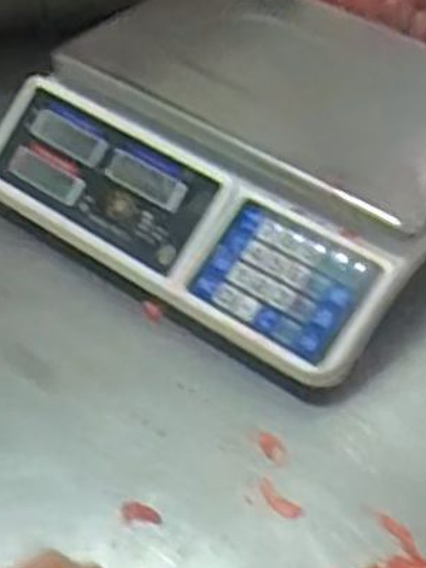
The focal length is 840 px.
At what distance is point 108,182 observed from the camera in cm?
63.3

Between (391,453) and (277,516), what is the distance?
0.090m

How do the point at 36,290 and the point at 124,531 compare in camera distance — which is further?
the point at 36,290

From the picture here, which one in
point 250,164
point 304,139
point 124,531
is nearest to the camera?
point 124,531

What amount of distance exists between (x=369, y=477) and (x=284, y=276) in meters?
0.147

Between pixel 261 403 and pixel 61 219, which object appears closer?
pixel 261 403

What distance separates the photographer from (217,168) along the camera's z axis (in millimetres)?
609

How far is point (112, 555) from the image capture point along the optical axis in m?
0.476

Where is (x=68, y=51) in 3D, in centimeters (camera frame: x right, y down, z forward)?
(-11.3, -17.9, 68.9)

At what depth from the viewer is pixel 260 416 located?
0.543 m

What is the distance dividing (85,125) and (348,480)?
1.092 ft

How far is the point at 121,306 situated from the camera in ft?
2.015

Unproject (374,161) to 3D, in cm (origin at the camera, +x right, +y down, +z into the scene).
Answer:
(12.0, -8.9, 64.0)

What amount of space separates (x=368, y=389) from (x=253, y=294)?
10.3 cm

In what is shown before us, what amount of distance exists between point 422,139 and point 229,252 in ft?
0.554

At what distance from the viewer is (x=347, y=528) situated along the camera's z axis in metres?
0.488

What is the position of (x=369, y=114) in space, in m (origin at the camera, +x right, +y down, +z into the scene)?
(0.121, -0.128, 0.669)

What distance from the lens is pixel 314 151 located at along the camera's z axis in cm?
66.0

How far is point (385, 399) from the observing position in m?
0.567

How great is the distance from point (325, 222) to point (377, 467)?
6.81 inches

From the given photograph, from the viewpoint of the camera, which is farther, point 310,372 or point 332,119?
point 332,119

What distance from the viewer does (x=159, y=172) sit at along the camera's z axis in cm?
61.8

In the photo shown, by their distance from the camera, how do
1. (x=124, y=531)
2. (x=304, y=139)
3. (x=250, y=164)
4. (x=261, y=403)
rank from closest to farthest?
1. (x=124, y=531)
2. (x=261, y=403)
3. (x=250, y=164)
4. (x=304, y=139)
